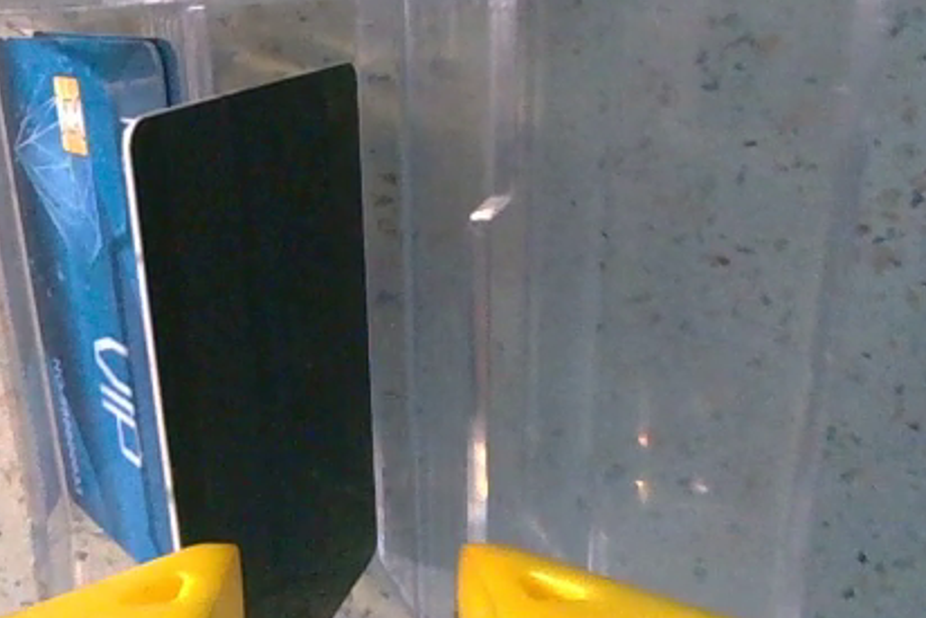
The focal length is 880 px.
### Would the NumPy slice img[:, :img.shape[1] // 2] include the dark-faced card @ (257, 342)?
yes

### If this photo were rotated 180 degrees, would the dark-faced card @ (257, 342) end up right of centre?
yes

### Would the test x > width / 2 evaluate to true for the blue credit card @ (88, 297)?
no

